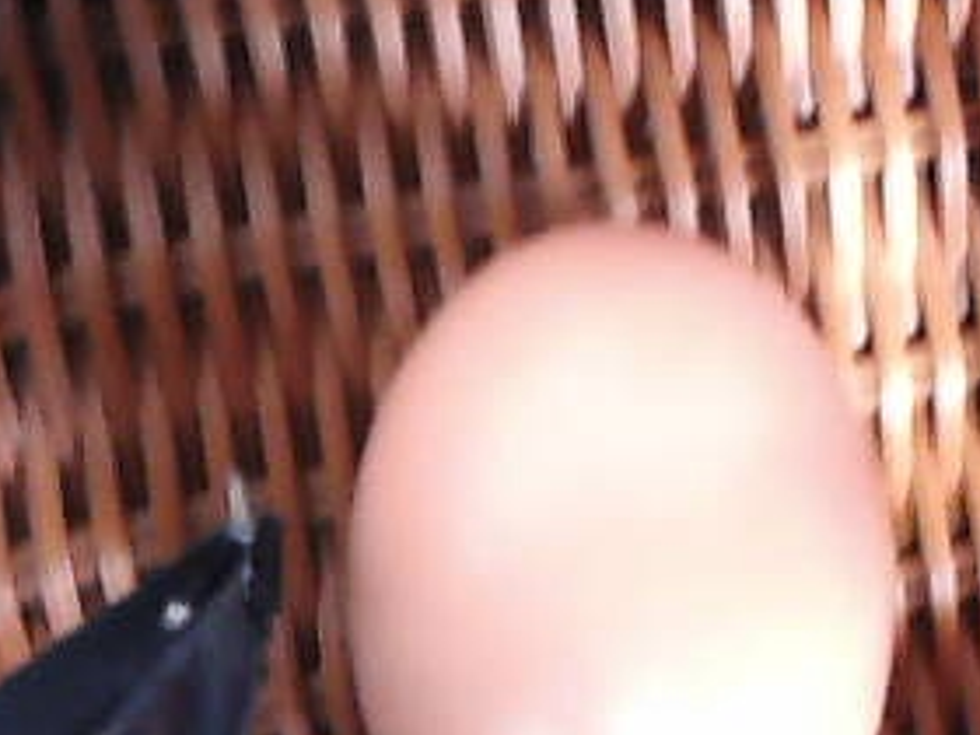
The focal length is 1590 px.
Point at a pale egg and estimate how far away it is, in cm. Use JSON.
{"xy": [621, 565], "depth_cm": 11.0}
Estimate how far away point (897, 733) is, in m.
0.159
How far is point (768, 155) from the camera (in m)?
0.148
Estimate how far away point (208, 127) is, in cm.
14.1
